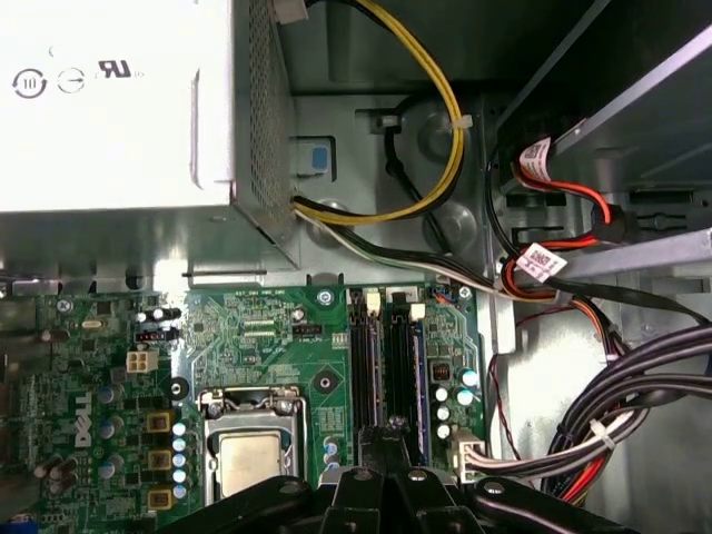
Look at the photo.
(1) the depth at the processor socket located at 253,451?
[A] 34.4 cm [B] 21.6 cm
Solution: [B] 21.6 cm
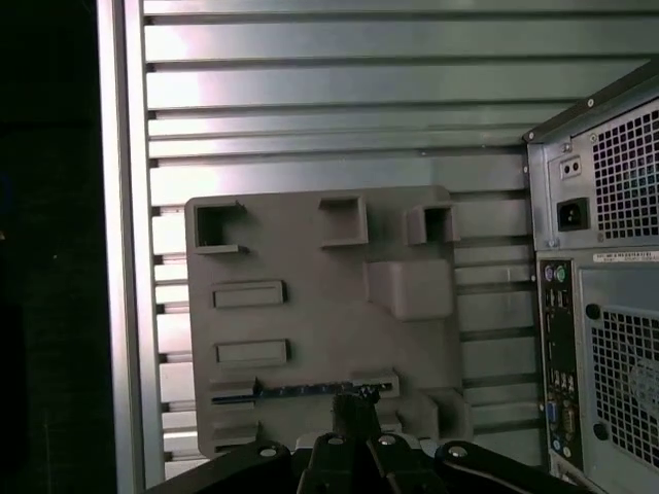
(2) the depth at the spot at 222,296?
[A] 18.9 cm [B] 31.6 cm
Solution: [B] 31.6 cm
